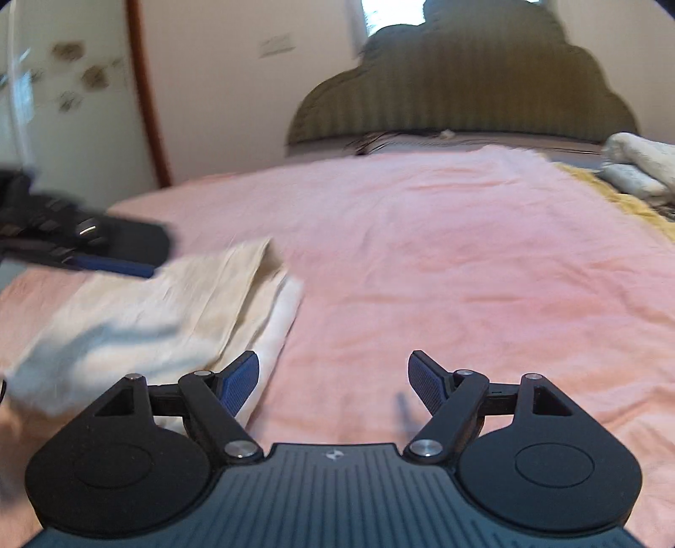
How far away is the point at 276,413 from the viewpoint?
0.602ft

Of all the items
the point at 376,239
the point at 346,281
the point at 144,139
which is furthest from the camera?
the point at 144,139

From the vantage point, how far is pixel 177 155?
154.0 cm

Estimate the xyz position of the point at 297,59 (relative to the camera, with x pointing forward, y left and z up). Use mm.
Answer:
(1235, 192, 1104)

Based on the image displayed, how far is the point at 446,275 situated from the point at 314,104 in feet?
4.468

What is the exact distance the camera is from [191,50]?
120.4 cm

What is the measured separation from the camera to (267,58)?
1237 millimetres

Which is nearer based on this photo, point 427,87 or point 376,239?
point 376,239

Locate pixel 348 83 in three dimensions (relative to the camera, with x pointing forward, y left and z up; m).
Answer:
(1.248, -0.054, 0.947)

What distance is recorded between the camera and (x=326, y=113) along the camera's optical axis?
1337 mm

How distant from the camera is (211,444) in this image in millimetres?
61

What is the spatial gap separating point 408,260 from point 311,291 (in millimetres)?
103

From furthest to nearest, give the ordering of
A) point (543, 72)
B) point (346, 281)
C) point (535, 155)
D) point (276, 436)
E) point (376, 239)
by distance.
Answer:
point (543, 72) > point (535, 155) > point (376, 239) > point (346, 281) > point (276, 436)

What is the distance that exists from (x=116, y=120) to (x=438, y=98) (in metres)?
1.623

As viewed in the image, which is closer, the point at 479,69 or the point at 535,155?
the point at 535,155

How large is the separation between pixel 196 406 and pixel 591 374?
232mm

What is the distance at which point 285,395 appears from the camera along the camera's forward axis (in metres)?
0.195

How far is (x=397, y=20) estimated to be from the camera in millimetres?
1112

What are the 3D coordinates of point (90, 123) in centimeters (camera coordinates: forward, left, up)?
(98.3, 115.6, 76.3)

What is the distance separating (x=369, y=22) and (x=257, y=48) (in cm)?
57.1

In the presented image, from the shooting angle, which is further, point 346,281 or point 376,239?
point 376,239

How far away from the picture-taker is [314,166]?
2.481ft

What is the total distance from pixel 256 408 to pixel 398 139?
4.098ft
